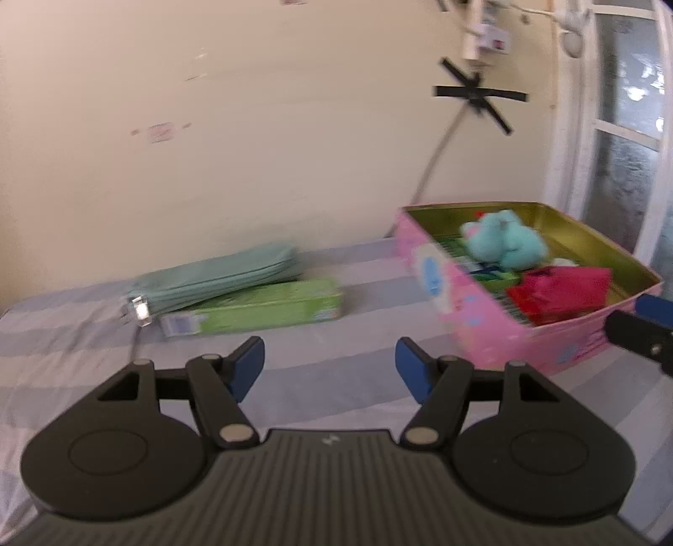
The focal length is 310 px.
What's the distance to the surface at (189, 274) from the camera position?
About 341 mm.
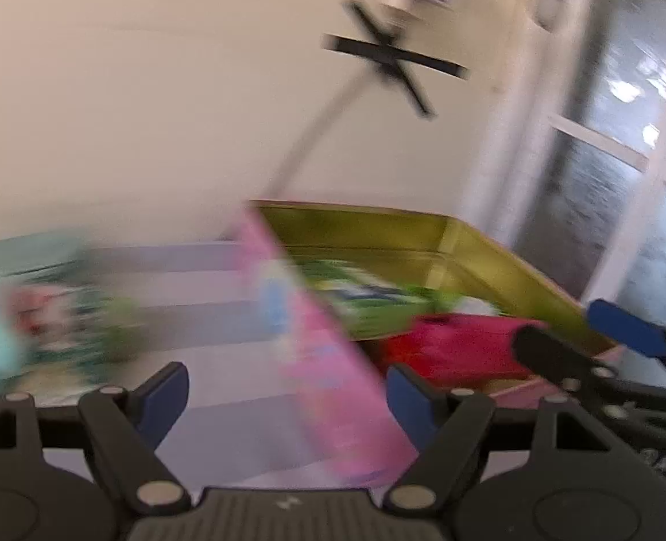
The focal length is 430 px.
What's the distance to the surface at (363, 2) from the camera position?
About 445 mm.
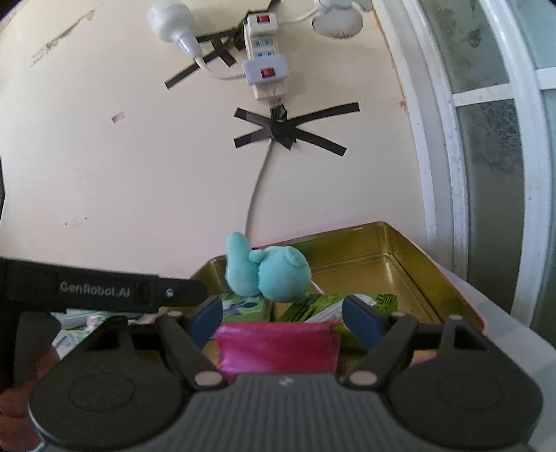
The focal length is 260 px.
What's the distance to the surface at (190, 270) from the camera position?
About 514 mm.
